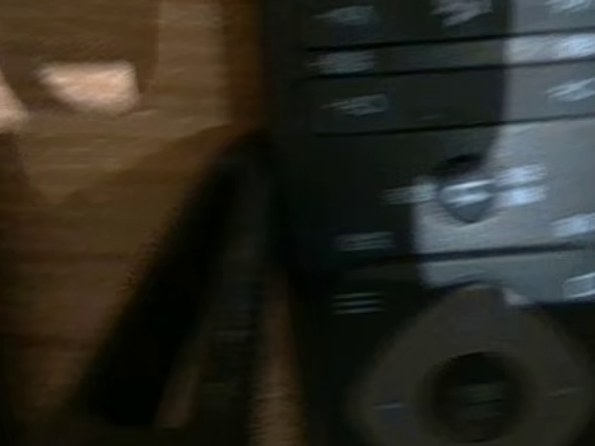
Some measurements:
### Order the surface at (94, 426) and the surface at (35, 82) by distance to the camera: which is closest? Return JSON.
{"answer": "surface at (94, 426)"}

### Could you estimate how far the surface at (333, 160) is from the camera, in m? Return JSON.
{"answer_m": 0.085}

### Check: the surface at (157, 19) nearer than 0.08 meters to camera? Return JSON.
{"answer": false}

